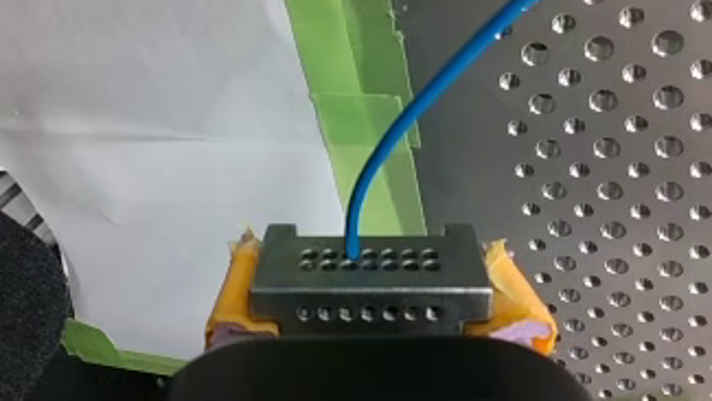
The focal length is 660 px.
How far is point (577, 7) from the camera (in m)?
0.208
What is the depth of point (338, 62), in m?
0.254
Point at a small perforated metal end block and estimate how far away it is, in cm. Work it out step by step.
Pixel: (415, 290)
Edges: (255, 280), (487, 280)
Apparent size = 487 - 255 = 232 px
True size ≈ 4.0 cm
Depth = focal length * true size / apparent size = 660 * 4.0 / 232 = 11.4 cm
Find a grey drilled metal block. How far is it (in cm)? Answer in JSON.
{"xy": [621, 150], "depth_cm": 23.6}
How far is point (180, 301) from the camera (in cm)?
42.7
